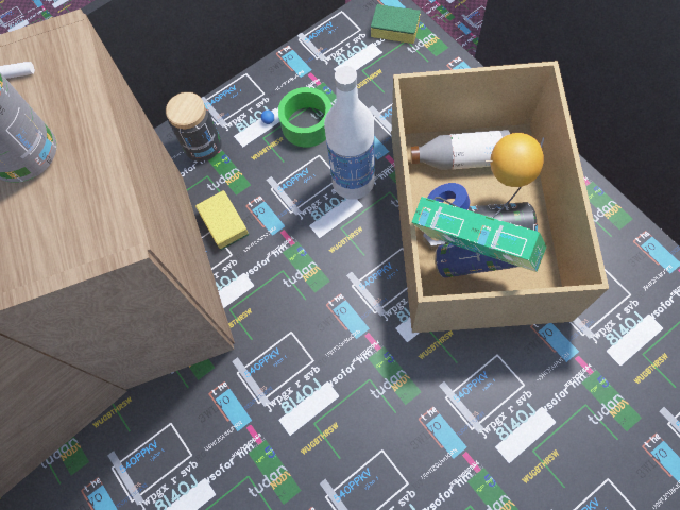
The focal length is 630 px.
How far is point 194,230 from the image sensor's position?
3.465 ft

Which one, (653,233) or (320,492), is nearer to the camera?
(320,492)

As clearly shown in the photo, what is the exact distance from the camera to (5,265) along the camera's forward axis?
65.1 centimetres

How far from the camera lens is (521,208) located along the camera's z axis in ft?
3.322

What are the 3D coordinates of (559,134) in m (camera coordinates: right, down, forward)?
(0.346, -0.190, 0.995)

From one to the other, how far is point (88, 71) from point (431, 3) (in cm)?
154.8

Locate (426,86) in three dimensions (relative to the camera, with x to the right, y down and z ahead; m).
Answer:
(0.141, -0.275, 1.030)

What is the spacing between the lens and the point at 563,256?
101.9 cm

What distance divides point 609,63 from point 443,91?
0.621 meters

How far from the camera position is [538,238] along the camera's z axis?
81.7 cm

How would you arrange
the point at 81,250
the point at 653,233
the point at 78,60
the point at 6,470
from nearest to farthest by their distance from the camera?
the point at 81,250, the point at 78,60, the point at 6,470, the point at 653,233

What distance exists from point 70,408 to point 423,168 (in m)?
0.694

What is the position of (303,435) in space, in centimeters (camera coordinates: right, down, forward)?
(-5.7, 27.9, 97.7)

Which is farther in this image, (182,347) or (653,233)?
(653,233)

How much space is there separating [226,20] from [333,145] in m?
0.550

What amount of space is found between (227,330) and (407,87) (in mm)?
489

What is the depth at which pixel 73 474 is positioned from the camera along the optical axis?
97.4cm

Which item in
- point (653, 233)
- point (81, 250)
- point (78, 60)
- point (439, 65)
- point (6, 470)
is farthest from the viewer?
point (439, 65)

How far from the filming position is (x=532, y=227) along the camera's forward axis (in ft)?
3.288

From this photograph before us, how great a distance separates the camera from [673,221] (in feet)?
5.247

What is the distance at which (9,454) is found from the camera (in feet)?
2.891

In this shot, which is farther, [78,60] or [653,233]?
[653,233]

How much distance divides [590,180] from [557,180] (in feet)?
0.406
